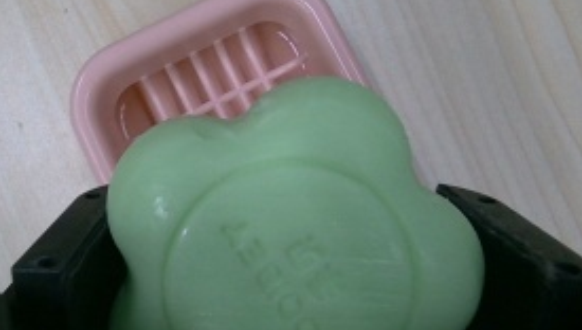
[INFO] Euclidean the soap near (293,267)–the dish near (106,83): 0.094 m.
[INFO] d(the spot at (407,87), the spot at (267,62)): 0.055 m.
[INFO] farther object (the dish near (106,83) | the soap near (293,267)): The dish.
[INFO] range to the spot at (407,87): 0.174 m.
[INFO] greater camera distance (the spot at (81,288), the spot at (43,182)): The spot at (43,182).
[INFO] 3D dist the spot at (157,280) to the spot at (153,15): 0.125 m.
